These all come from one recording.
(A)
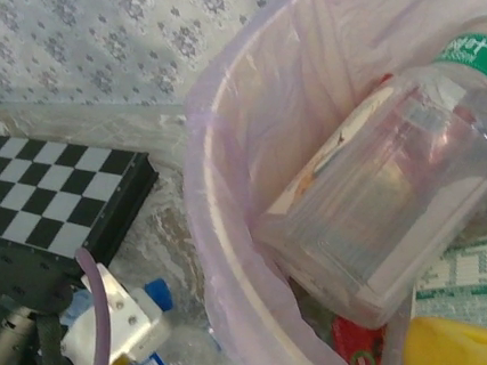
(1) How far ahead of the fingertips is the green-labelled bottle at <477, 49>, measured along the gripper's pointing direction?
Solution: 12.8 cm
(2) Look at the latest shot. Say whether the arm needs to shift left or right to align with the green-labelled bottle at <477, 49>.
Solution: right
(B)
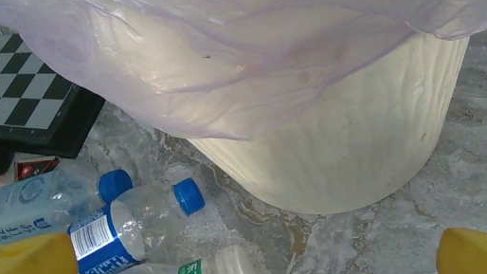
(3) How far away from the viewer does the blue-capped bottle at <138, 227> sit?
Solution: 31.4 cm
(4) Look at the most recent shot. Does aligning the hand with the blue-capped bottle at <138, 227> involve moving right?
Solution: nope
